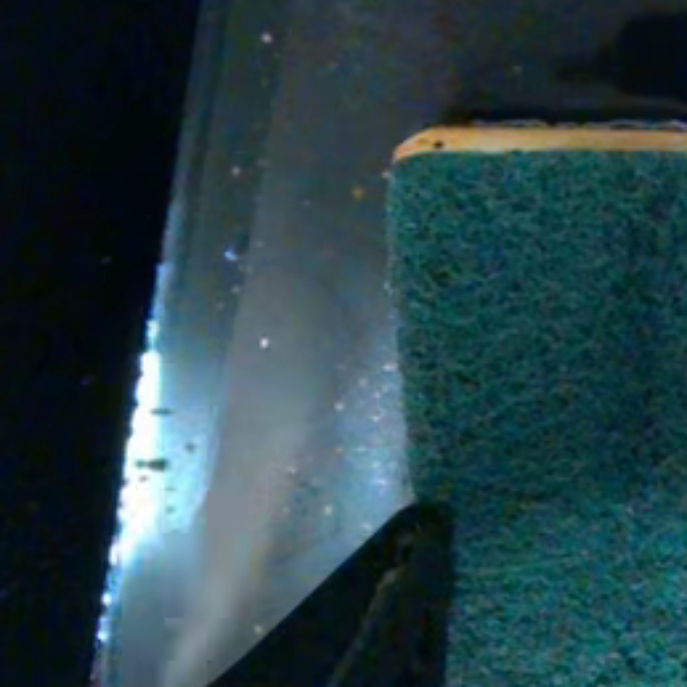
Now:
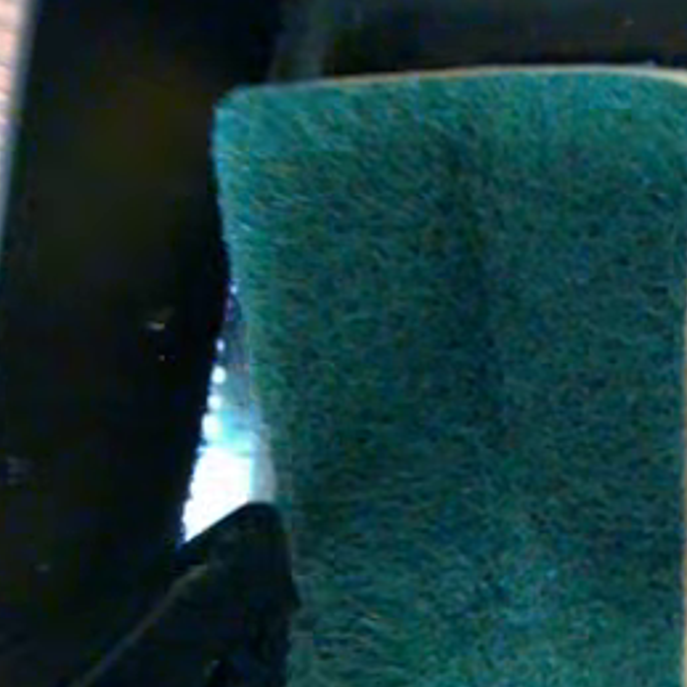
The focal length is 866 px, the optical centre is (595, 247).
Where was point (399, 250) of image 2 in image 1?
moved
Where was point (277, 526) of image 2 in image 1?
on the gripper
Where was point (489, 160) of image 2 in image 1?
moved
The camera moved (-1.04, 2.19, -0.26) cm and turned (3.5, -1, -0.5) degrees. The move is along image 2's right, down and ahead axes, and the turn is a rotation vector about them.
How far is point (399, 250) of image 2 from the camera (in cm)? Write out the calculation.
Same point in image 1: it moved, so can't triangulate
Depth by eye ≈ 9.8 cm
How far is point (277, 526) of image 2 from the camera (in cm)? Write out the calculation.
Same point in image 1: it moves with the camera, so can't triangulate
Depth by eye ≈ 9.8 cm
